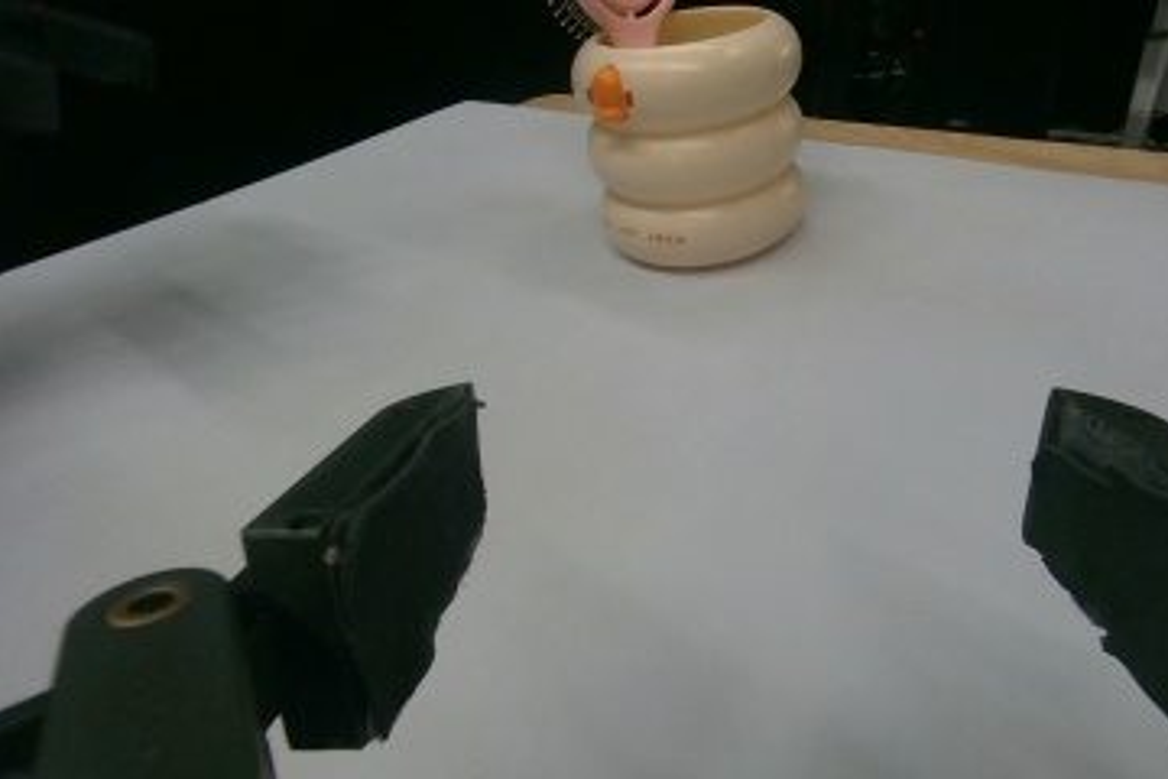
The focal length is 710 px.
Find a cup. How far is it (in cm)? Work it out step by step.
Pixel: (695, 131)
Opposite edges: (590, 162), (799, 115)
Size in the image = √((799 - 590)² + (162 - 115)²) = 214 px
Real size ≈ 9.6 cm
Depth = focal length · real size / size in the image = 710 · 9.6 / 214 = 31.9 cm
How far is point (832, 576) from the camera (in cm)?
19.0
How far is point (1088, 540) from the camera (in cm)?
8.2
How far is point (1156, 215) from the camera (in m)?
0.324
